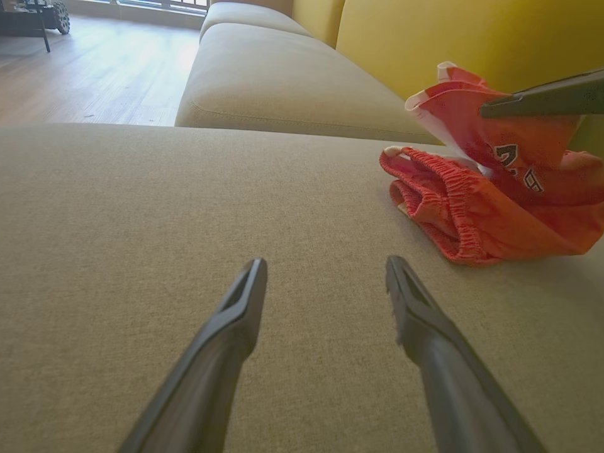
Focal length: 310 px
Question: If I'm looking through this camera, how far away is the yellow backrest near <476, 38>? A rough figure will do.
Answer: 64 cm.

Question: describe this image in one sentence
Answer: A gripper's two fingers reach over a beige cushioned seat with a crumpled red garment on the right, and a yellow backrest and wood-look floor are visible behind.

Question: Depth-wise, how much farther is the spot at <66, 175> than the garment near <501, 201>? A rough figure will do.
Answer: 5 cm.

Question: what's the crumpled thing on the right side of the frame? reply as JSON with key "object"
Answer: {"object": "red garment with an elastic band"}

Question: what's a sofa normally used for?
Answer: It's used for sitting or lounging on.

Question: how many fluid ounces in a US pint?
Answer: There are 16 US fluid ounces in a US pint.

